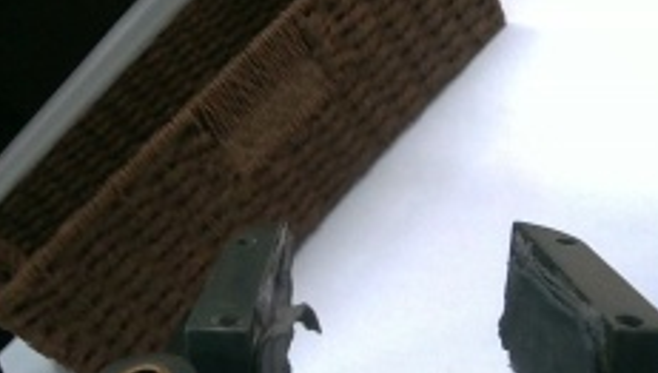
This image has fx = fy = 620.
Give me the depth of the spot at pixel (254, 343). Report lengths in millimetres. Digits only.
75
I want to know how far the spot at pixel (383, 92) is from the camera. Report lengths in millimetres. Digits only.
416
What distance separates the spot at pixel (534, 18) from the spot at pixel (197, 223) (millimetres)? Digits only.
275
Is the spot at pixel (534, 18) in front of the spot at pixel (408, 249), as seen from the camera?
no
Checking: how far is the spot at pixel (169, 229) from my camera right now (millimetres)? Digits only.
354
